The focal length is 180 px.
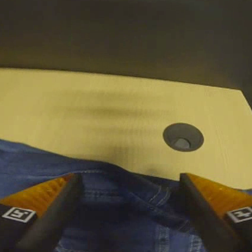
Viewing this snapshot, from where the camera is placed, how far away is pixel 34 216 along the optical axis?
2.87 inches

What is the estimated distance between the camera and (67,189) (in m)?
0.12

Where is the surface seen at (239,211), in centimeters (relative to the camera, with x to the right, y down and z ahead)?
(6.1, 5.5, 7.0)

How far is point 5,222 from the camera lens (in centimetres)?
5.8

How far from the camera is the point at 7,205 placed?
0.255ft

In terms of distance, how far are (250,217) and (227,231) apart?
17 millimetres

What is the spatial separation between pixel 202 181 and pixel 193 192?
18 millimetres

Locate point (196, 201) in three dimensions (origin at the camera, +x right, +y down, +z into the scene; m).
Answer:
(0.046, 0.057, 0.102)

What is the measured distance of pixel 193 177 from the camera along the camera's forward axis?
0.14 m

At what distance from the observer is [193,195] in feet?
0.36

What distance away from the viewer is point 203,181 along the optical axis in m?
0.13

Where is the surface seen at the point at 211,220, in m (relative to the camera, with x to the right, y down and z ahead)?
(0.045, 0.059, 0.075)

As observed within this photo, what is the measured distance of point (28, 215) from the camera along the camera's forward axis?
0.235 feet

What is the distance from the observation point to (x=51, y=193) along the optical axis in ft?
0.36
